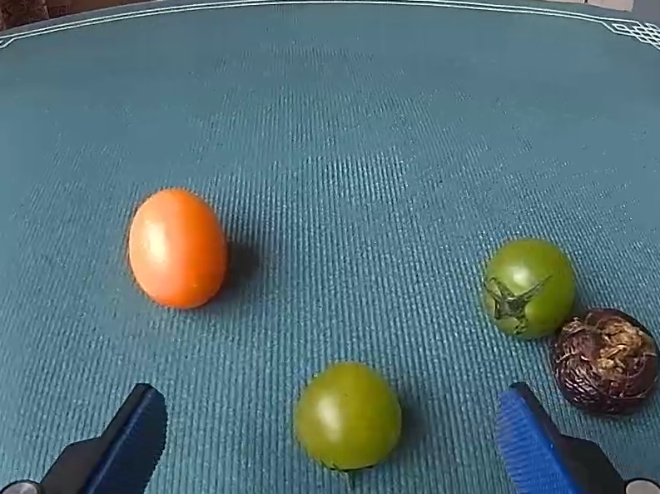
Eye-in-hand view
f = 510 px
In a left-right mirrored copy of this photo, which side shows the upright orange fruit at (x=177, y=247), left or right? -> right
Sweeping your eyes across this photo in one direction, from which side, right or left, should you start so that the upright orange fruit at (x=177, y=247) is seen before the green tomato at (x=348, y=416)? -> left
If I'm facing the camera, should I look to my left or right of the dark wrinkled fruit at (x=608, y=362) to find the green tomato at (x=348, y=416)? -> right
